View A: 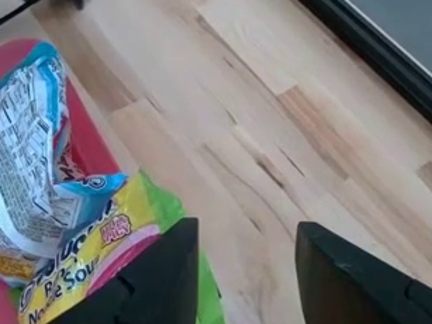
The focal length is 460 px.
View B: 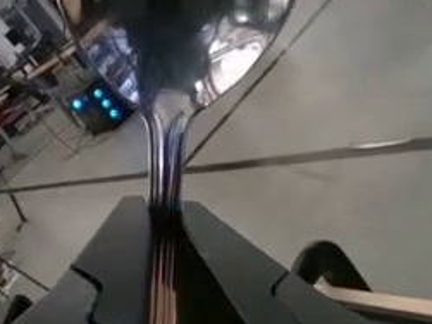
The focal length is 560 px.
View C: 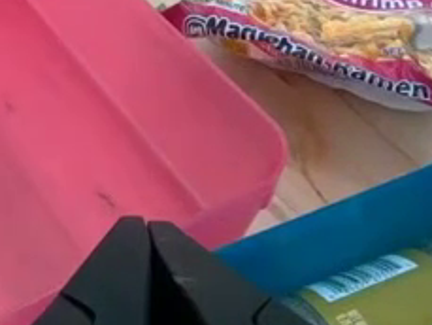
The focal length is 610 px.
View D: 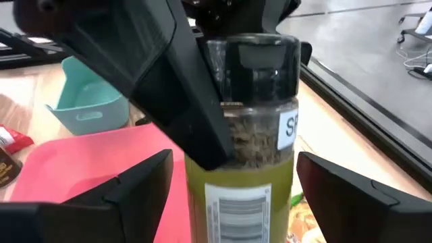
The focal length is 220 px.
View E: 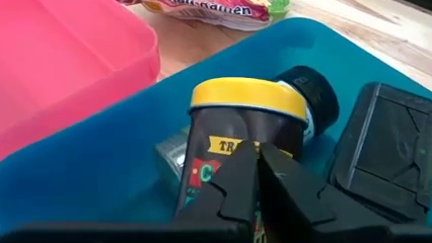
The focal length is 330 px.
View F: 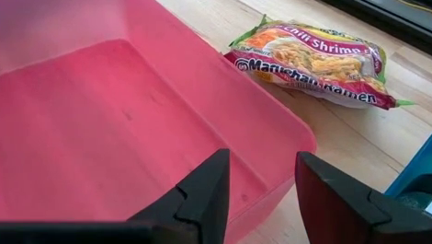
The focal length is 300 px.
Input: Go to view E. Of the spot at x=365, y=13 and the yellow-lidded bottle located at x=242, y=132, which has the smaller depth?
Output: The yellow-lidded bottle located at x=242, y=132.
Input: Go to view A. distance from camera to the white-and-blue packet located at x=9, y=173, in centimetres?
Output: ~26 centimeters.
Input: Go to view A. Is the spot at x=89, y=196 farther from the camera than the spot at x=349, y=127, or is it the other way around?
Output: The spot at x=349, y=127.
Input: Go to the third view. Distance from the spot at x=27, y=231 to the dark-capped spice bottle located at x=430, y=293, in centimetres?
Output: ~15 centimeters.
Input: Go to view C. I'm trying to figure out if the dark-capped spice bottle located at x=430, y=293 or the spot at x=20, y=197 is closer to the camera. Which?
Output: The dark-capped spice bottle located at x=430, y=293.
